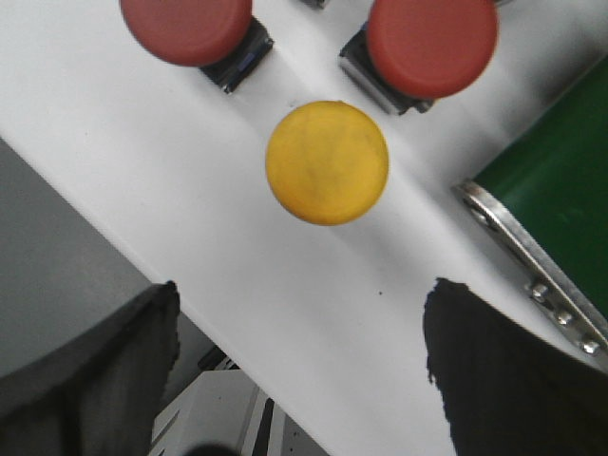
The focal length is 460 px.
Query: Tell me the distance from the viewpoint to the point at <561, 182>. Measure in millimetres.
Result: Around 148mm.
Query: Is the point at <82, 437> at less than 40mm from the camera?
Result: No
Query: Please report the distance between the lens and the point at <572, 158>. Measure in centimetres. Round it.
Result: Its depth is about 15cm.
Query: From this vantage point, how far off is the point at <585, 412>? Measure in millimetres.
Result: Roughly 63mm.
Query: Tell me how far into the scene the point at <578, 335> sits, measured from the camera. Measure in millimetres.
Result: I'd say 172mm.
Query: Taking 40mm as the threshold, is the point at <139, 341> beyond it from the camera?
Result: Yes
